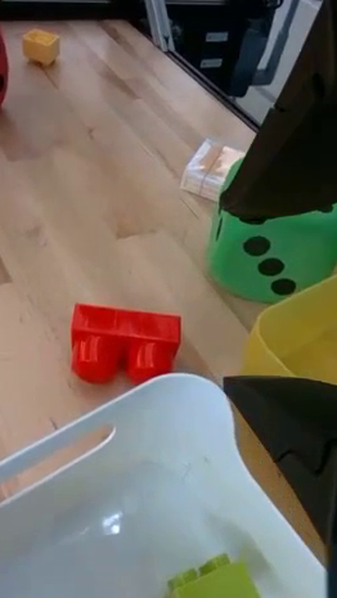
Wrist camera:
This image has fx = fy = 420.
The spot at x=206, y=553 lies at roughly 19.2 cm from the camera.
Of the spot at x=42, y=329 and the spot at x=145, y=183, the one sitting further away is the spot at x=145, y=183.
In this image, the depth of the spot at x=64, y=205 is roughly 34.9 cm.
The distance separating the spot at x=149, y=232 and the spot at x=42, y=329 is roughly 12.7 cm.
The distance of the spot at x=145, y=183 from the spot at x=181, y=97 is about 18.6 cm.
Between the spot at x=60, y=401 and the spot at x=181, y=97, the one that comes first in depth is the spot at x=60, y=401.
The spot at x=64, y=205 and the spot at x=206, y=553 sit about 27.5 cm from each other.
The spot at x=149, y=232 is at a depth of 34.6 cm.
